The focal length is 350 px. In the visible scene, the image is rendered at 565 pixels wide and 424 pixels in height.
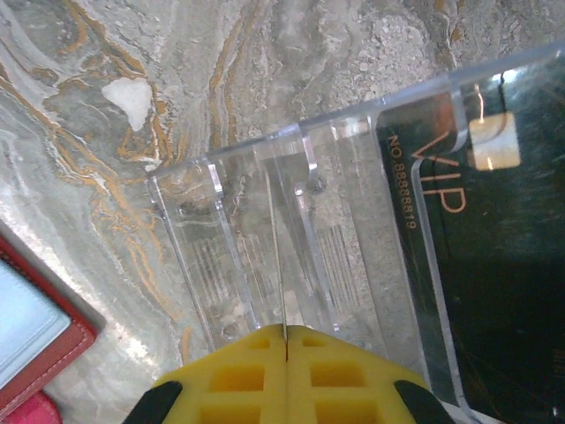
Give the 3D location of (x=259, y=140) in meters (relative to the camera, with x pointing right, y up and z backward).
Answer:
(-0.011, 0.032, -0.153)

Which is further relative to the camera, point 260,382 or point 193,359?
point 193,359

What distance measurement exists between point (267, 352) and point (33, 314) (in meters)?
0.129

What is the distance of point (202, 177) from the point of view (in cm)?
15.3

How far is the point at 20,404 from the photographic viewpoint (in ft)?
0.503

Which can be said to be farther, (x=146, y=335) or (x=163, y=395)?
(x=146, y=335)

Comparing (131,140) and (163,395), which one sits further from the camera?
(131,140)

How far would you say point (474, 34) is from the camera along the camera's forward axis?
0.159 m

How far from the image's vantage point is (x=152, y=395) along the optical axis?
2.39 inches

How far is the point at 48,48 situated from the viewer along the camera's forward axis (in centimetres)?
13.7

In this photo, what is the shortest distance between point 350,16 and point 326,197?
8.0 centimetres

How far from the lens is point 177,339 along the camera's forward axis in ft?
0.533

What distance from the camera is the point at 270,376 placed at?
6.6 centimetres

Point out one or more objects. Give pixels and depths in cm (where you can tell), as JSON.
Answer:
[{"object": "dark credit card", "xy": [494, 230]}, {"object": "thin credit card", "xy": [278, 245]}, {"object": "clear slotted rack", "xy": [229, 256]}, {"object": "card holder", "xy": [75, 340], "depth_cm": 15.1}]

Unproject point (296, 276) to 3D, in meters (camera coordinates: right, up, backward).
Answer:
(0.006, -0.031, -0.165)

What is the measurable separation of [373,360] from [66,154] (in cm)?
14.3

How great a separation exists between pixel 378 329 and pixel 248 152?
0.110 m

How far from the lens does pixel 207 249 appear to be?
0.518 feet
